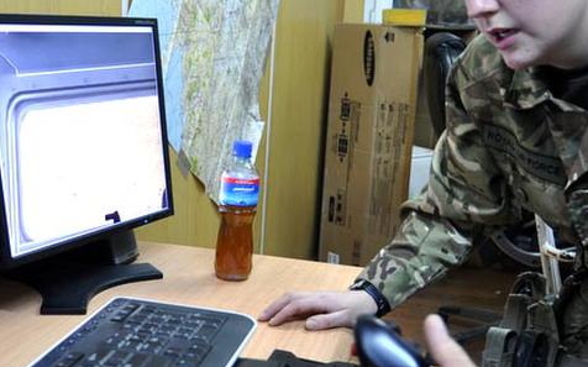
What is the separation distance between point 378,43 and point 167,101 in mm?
1631

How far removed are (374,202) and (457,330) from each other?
2.08 feet

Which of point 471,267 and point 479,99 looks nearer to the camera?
point 479,99

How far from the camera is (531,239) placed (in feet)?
10.1

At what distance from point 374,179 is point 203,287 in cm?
214

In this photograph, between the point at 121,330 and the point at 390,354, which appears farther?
the point at 121,330

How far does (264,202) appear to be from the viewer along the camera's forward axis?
2.93 m

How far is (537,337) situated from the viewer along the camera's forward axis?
58.7 inches

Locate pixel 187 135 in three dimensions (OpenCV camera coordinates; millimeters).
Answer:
(-277, -124, 1992)

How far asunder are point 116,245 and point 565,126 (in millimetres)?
800

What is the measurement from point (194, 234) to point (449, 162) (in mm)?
787

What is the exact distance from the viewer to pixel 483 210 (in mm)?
1570

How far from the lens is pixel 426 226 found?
1.58 m

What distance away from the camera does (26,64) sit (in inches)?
39.8

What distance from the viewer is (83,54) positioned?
1.12 metres

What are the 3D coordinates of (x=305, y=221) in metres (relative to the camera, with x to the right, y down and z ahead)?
(0.05, 0.18, 3.67)

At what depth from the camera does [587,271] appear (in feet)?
4.87

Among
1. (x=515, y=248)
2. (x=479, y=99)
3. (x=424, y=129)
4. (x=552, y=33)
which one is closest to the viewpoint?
(x=552, y=33)

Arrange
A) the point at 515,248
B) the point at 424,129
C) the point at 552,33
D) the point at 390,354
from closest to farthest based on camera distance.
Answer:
the point at 390,354 → the point at 552,33 → the point at 515,248 → the point at 424,129

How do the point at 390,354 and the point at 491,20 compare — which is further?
the point at 491,20

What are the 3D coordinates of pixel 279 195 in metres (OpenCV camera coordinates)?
(-0.06, 0.05, 3.15)

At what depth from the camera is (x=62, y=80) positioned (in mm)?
1073

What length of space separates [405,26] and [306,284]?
207 centimetres
